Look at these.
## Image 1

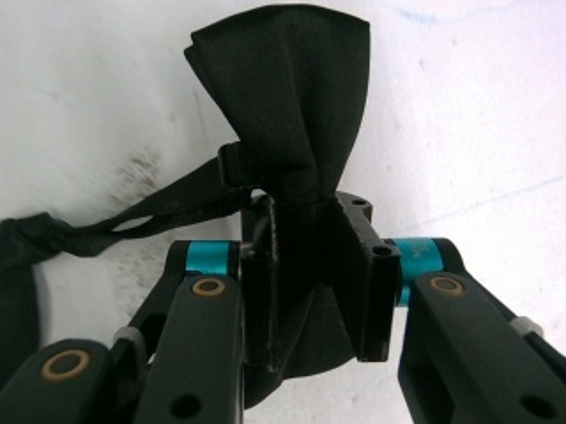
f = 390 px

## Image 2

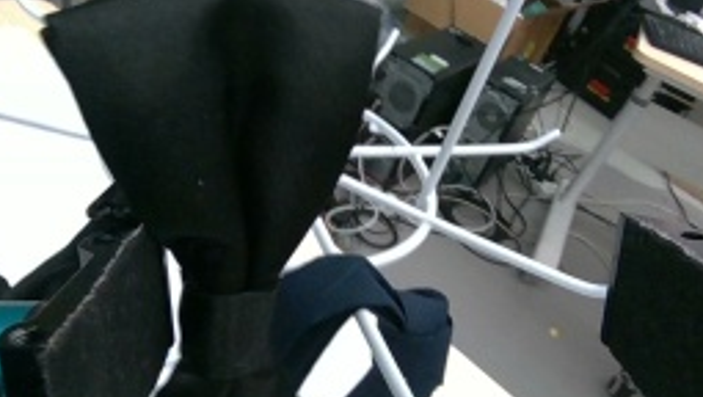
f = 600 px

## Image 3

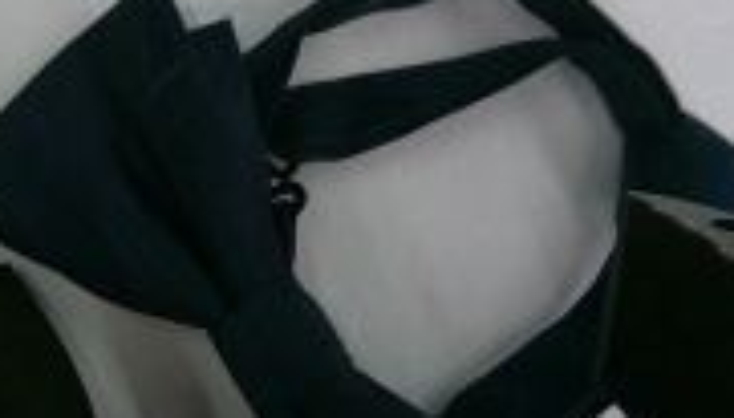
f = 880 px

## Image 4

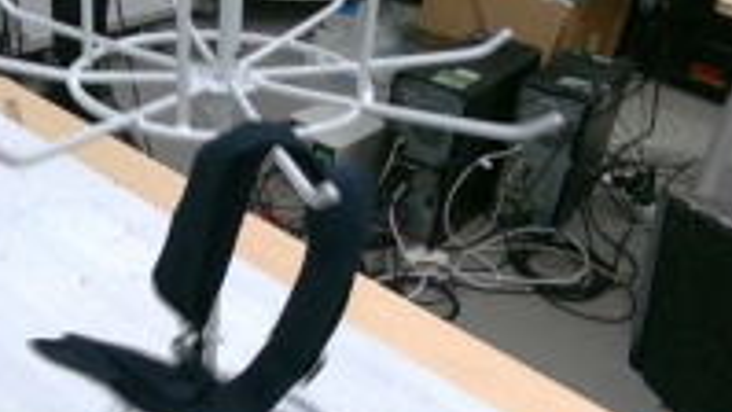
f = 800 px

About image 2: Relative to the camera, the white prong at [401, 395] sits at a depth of 0.135 meters.
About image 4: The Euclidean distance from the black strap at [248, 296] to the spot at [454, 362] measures 0.130 meters.
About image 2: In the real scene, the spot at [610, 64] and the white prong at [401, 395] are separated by 2.671 meters, point to point.
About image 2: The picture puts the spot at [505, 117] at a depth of 1.625 meters.
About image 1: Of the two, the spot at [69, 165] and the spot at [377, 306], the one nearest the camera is the spot at [377, 306].
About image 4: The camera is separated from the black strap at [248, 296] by 0.489 meters.
